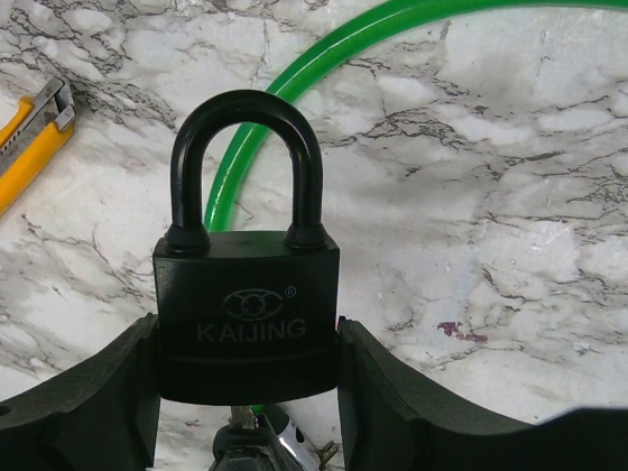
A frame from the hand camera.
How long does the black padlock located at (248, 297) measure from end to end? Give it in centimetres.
8.8 cm
